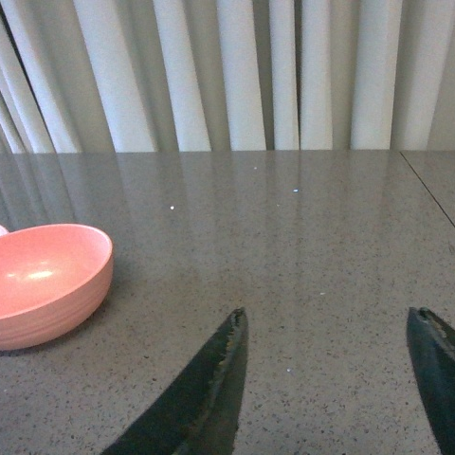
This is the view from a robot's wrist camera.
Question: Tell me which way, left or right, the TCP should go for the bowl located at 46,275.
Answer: left

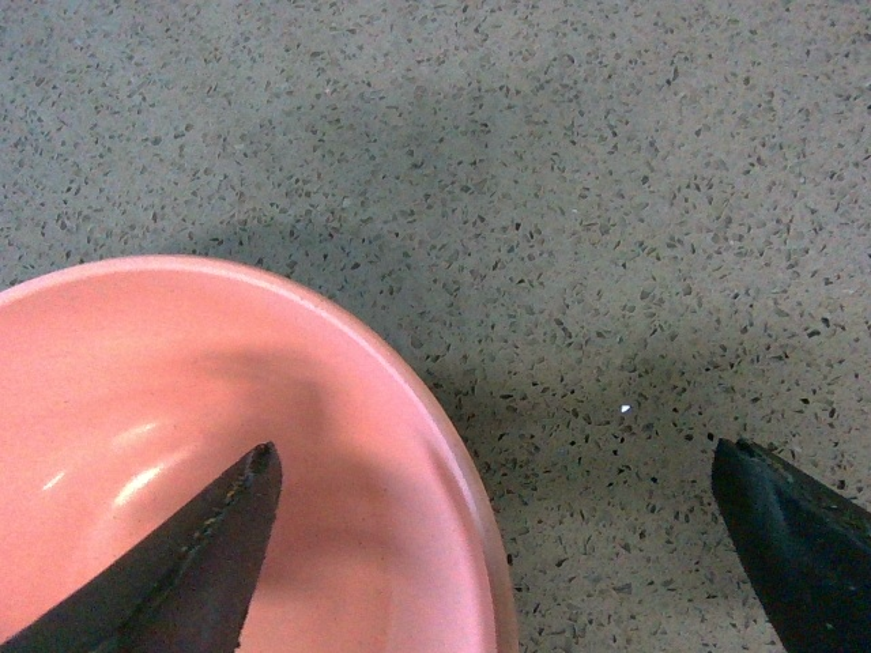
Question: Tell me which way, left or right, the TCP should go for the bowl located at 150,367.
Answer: left

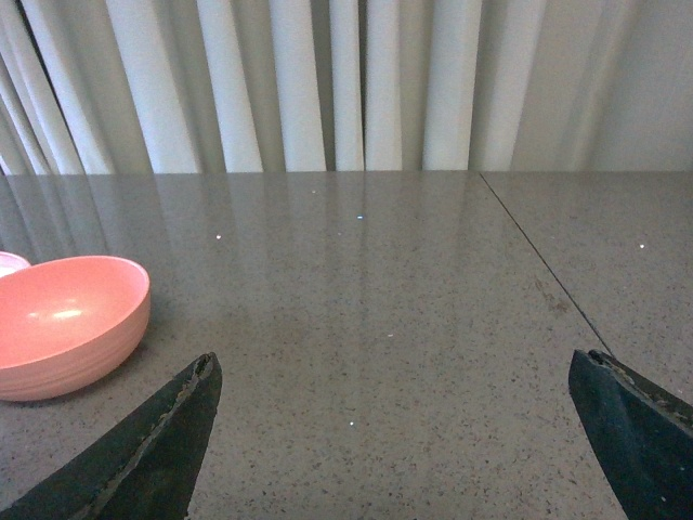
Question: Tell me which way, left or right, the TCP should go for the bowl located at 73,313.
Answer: left

